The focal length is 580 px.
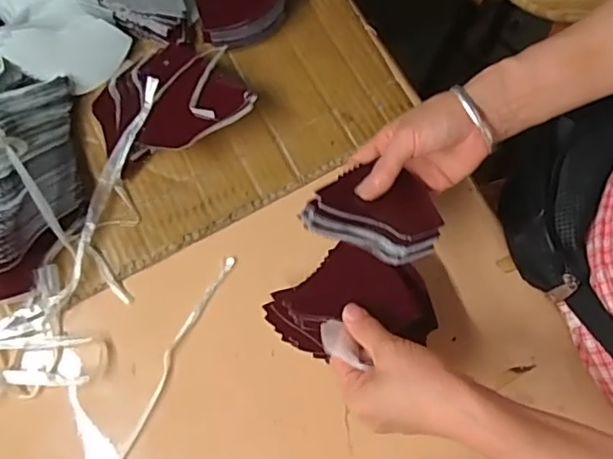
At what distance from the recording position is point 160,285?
53.7 cm

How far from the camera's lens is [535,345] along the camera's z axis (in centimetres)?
48.1

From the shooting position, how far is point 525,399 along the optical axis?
470mm

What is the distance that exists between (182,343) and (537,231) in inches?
12.45

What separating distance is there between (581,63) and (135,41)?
427mm

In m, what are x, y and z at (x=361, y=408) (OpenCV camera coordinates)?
(0.038, 0.121, 0.393)

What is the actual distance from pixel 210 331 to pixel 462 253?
0.760ft

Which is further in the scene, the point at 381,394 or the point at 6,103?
the point at 6,103

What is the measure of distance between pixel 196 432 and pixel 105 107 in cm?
31.4

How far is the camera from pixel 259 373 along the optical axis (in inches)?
19.84

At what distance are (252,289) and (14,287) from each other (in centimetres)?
19.9

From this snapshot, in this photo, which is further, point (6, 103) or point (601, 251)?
point (6, 103)

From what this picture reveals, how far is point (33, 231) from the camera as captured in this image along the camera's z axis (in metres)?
0.51

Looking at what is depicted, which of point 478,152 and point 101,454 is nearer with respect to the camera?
point 478,152

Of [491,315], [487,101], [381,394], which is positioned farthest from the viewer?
[491,315]

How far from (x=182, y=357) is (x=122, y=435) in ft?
0.25

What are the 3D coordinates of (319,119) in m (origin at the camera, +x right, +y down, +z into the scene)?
(0.013, -0.107, 0.559)

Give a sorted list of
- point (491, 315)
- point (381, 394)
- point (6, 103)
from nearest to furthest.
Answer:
point (381, 394)
point (491, 315)
point (6, 103)

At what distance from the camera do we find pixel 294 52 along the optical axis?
0.59 m

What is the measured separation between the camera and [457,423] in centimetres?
35.5

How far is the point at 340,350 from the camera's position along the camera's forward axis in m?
0.42

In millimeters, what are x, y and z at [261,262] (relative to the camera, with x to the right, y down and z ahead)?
(-39, 29, 525)

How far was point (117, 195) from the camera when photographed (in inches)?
21.84
